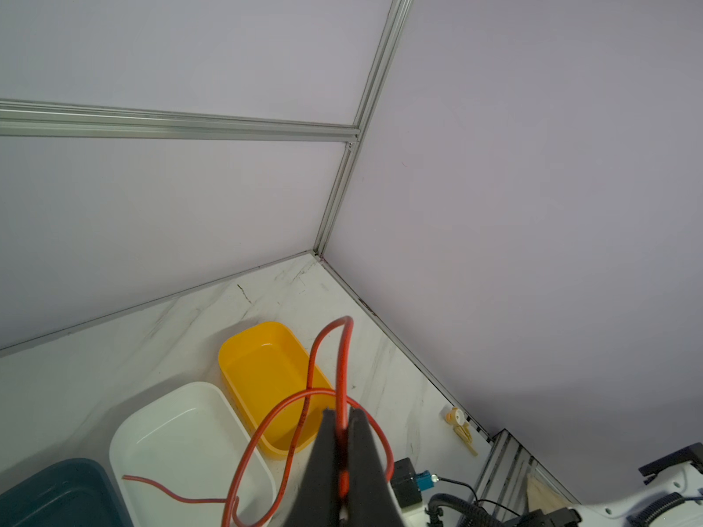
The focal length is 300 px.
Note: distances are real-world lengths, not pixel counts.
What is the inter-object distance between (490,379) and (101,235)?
2.913ft

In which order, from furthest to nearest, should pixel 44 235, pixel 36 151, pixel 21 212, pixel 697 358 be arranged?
1. pixel 697 358
2. pixel 44 235
3. pixel 21 212
4. pixel 36 151

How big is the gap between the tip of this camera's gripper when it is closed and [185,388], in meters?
0.522

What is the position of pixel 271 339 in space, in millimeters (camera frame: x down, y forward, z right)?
(164, 682, -184)

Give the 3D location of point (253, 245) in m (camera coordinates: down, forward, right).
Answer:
(-0.046, 0.818, -0.272)

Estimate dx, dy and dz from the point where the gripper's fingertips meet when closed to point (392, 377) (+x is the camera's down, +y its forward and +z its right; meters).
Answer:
(0.220, 0.659, 0.104)

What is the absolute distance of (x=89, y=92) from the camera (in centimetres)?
39.4

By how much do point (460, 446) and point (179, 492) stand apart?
564mm

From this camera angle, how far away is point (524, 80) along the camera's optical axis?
0.551 m

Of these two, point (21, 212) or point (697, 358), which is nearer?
point (21, 212)

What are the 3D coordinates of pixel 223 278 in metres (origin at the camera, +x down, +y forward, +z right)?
(0.038, 0.792, -0.345)

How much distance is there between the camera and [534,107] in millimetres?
550

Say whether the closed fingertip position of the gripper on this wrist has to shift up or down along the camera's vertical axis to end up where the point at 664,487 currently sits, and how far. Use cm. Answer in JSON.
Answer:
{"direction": "down", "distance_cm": 18.9}

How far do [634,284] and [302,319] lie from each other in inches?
26.78

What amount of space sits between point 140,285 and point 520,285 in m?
0.824

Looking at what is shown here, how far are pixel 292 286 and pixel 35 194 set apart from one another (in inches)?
21.50

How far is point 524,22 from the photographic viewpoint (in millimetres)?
529

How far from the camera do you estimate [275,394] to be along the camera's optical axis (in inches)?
24.23

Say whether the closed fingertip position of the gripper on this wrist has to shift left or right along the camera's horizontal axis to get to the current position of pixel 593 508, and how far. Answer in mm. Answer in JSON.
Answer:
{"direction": "right", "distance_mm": 288}

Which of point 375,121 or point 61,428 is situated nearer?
point 61,428

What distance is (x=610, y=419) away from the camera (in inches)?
23.82

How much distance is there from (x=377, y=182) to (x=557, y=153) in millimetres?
413

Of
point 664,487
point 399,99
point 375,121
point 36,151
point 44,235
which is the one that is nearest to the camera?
point 664,487

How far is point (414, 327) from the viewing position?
2.858 feet

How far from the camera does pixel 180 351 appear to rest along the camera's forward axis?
24.02 inches

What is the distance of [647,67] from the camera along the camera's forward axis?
1.473ft
